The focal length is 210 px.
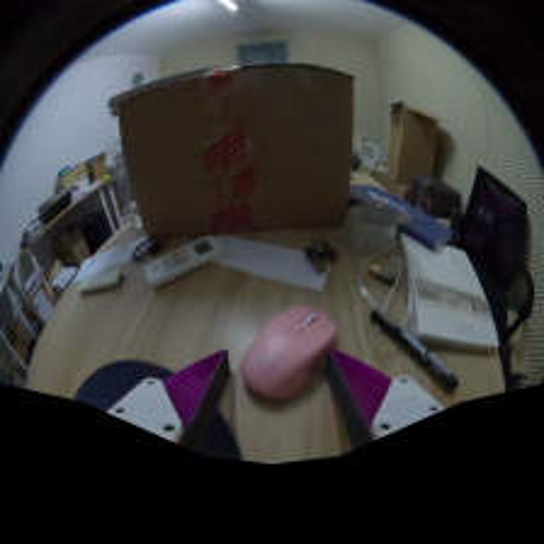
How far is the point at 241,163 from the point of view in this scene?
1.029ft

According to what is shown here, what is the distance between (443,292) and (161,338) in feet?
1.259

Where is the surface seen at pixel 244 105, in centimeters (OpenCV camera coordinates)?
(-4.3, -25.4, 24.9)

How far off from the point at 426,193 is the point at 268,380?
5.486 feet

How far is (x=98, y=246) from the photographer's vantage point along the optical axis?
1611 mm

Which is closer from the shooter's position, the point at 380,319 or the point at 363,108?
the point at 380,319

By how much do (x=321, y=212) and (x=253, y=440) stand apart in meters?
0.370

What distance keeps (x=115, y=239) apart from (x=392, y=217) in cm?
64.9

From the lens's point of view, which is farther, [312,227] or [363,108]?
[363,108]

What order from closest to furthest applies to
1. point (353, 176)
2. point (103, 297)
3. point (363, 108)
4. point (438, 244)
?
point (103, 297)
point (438, 244)
point (353, 176)
point (363, 108)

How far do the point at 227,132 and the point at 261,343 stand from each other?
0.999 ft

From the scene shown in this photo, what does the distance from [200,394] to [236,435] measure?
0.091 m

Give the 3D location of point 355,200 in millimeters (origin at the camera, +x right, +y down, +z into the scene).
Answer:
(189, -161, 438)

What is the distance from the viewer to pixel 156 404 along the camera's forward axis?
7.3 cm

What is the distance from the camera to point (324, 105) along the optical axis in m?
0.251

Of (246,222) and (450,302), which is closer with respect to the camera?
(450,302)

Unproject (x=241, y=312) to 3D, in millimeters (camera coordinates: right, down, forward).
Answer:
(-37, 49, 253)

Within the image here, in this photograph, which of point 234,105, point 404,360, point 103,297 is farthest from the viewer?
point 103,297

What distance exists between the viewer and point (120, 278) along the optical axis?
1.027 feet

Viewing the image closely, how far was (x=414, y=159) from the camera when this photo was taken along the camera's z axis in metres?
1.368

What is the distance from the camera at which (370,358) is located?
194 millimetres

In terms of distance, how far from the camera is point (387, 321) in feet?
0.689

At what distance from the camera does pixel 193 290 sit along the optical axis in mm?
286
